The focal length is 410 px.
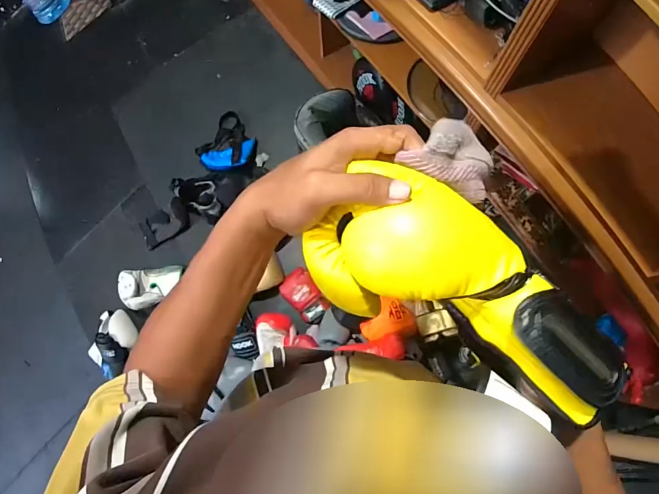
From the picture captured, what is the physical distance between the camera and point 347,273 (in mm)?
287

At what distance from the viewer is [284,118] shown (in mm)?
1592

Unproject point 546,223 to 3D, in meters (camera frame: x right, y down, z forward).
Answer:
(0.570, -0.057, 0.969)

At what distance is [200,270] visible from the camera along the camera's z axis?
0.31 meters

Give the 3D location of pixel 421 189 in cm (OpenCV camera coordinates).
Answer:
(6.5, -4.1, 28.1)

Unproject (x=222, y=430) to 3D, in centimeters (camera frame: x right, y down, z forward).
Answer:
(-8.0, 12.4, 25.4)

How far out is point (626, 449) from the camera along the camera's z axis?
2.620 ft

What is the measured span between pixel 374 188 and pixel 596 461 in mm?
317

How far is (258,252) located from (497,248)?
18.1 centimetres

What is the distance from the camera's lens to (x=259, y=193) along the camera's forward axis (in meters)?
0.30

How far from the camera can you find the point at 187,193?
1506 mm

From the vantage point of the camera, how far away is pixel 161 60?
5.728 ft

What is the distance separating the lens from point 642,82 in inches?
26.56

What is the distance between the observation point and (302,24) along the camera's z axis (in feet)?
5.06
